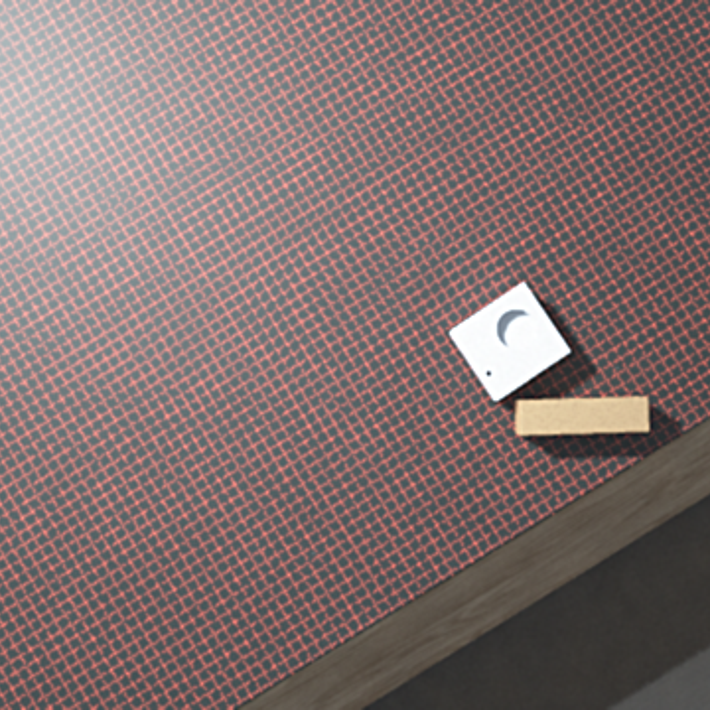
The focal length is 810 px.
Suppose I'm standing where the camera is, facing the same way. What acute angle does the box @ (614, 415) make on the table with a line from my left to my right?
roughly 2 degrees
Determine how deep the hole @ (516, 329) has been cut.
roughly 1.2 cm
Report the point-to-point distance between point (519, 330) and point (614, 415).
roughly 12.6 cm
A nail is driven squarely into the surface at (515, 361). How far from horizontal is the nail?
roughly 90 degrees
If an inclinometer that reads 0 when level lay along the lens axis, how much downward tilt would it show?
roughly 85 degrees
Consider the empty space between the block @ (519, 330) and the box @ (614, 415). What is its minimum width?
roughly 1.3 cm
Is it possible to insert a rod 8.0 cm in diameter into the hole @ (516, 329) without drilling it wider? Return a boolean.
false
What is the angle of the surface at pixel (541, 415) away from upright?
roughly 90 degrees
